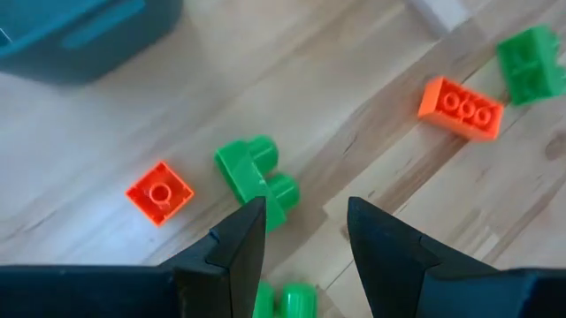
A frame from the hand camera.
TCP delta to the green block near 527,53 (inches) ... 8.0 right; 2.4 up; 6.8 forward
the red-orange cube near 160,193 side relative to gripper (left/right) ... left
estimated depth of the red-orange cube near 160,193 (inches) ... 7.4
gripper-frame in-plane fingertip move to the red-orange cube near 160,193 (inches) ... 3.6 left; 1.1 down
